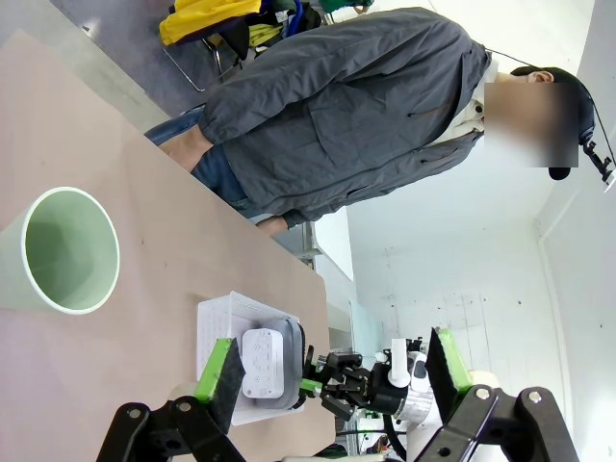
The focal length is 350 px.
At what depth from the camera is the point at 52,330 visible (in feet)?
0.988

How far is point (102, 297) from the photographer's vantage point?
217 millimetres

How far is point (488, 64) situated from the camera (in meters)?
0.626

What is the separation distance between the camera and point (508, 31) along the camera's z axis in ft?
6.398

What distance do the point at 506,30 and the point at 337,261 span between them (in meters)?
2.131

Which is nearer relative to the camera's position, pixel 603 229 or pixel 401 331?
pixel 603 229

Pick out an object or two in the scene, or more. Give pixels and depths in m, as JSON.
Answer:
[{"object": "cup", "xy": [66, 252], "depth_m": 0.252}]

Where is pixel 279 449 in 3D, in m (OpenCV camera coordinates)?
(-0.067, 0.489, 0.697)

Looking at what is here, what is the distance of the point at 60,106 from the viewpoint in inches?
13.66

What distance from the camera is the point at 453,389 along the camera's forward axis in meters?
0.101

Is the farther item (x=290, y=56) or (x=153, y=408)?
(x=290, y=56)

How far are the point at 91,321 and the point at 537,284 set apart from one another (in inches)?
142.91

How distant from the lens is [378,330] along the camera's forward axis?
274.7cm

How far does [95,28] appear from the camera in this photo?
50.20 inches

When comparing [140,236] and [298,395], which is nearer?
[140,236]

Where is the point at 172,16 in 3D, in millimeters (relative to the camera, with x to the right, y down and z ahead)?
(-765, -1235, 1585)

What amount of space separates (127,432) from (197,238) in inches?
21.51

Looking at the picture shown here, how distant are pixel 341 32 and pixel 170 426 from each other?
66.1cm
